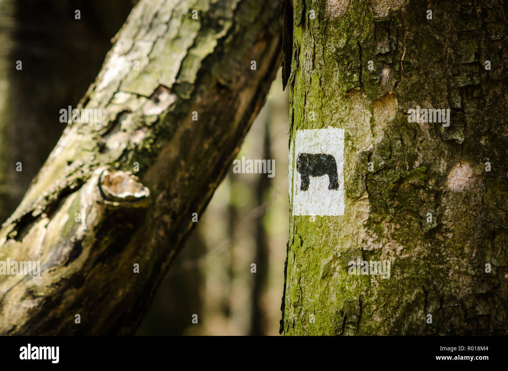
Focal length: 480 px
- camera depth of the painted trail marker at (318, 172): 75 centimetres
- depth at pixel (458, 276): 67 centimetres
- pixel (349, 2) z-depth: 74 centimetres
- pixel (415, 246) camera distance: 69 centimetres
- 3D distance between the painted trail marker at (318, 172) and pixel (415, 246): 18 centimetres
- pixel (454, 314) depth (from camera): 67 centimetres
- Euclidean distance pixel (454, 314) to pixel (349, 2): 49 centimetres
